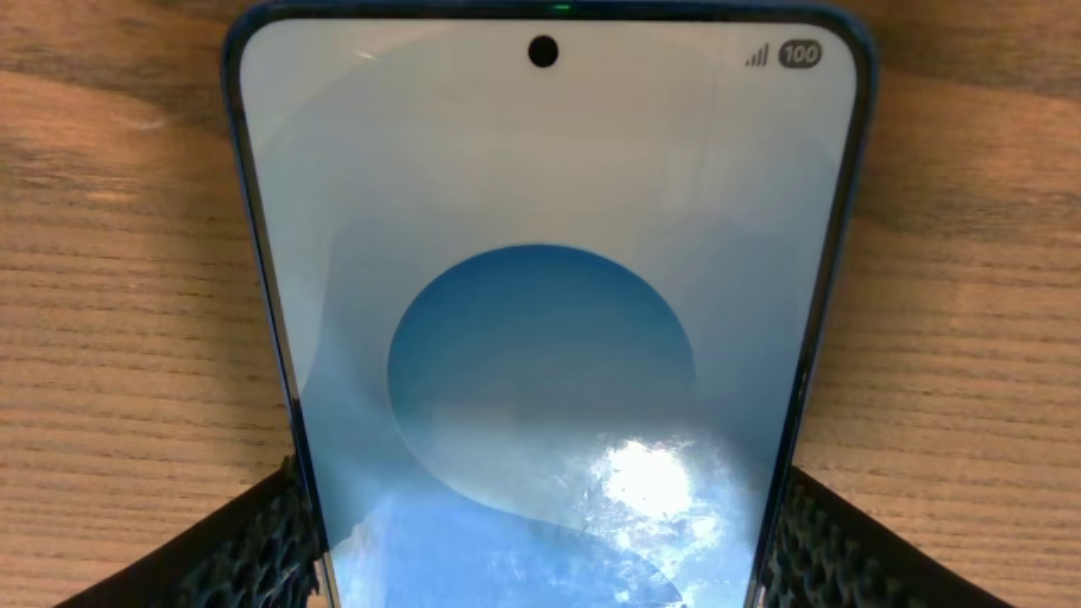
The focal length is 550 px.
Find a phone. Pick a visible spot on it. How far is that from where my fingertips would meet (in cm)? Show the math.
Where the fingertips would meet: at (539, 499), depth ≈ 9.5 cm
Phone: at (549, 176), depth ≈ 6.5 cm
Ahead = object depth − fingertip depth = 6.5 − 9.5 = -3.0 cm
Right of the fingertips ≈ 0.2 cm
Down from the fingertips ≈ -4.9 cm
Straight-line distance = √(ahead² + right² + down²) = √((-3.0)² + 0.2² + (-4.9)²) = 5.7 cm
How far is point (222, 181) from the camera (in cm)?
7.4
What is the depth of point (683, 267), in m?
0.069
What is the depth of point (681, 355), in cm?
7.4
